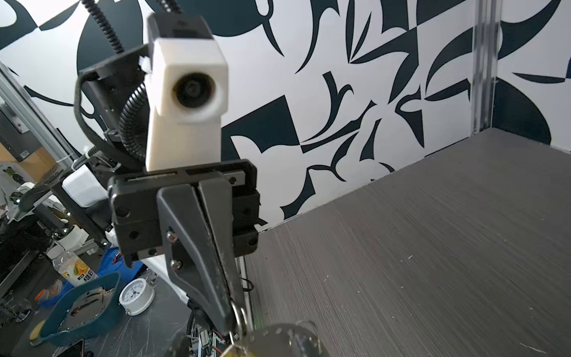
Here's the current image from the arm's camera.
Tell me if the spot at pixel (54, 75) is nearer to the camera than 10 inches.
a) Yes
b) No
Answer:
b)
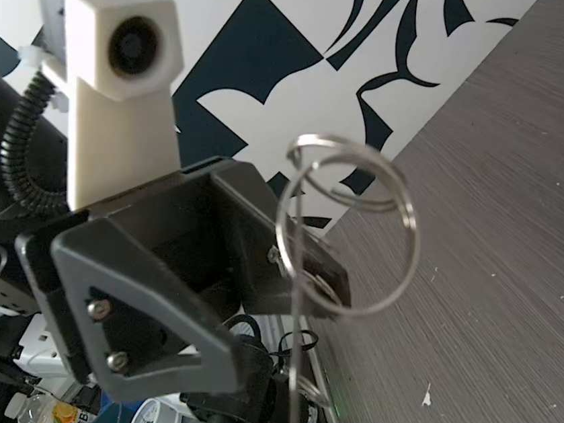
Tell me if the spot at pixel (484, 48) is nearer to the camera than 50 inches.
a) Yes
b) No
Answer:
a)
